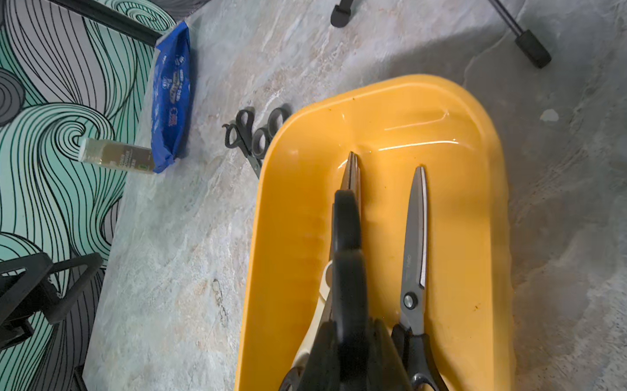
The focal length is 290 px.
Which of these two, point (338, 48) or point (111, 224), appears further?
point (111, 224)

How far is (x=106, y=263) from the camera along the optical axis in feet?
2.381

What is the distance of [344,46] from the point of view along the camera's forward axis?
26.6cm

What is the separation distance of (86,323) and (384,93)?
82.5 centimetres

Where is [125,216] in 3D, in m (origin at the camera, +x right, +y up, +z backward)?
(-0.379, -0.037, -0.658)

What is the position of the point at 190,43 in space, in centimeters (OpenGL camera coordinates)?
(-21.2, 24.9, -52.0)

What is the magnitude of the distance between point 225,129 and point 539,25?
0.359 metres

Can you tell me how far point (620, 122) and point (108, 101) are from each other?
2.880 ft

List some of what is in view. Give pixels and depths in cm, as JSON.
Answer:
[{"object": "small bottle", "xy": [115, 154], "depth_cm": 53.8}]

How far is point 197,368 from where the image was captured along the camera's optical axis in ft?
1.266

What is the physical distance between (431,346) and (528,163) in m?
0.115

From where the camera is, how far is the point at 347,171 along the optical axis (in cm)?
22.2

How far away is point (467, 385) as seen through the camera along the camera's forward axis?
16.2 cm

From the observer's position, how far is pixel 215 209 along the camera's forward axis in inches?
15.87

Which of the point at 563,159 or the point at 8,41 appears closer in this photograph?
the point at 563,159

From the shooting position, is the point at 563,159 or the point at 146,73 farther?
the point at 146,73

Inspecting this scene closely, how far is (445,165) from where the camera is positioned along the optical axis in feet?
0.592

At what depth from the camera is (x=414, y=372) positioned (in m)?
0.173
